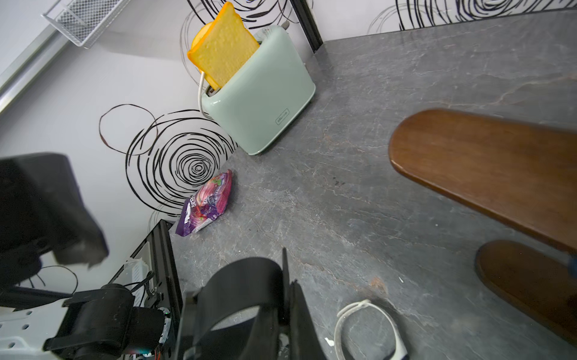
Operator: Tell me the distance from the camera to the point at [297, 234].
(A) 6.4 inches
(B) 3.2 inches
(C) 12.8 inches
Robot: (C) 12.8 inches
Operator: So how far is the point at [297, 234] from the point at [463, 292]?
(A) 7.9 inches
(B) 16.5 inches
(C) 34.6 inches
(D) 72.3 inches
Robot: (A) 7.9 inches
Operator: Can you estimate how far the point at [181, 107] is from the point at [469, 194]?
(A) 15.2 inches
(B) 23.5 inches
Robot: (B) 23.5 inches
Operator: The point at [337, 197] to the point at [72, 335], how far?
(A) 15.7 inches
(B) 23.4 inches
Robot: (A) 15.7 inches
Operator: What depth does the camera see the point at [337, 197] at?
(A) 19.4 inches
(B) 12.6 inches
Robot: (B) 12.6 inches
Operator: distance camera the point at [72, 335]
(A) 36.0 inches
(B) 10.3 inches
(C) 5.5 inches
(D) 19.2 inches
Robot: (B) 10.3 inches
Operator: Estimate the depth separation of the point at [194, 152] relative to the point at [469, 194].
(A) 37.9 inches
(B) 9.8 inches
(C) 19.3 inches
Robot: (C) 19.3 inches
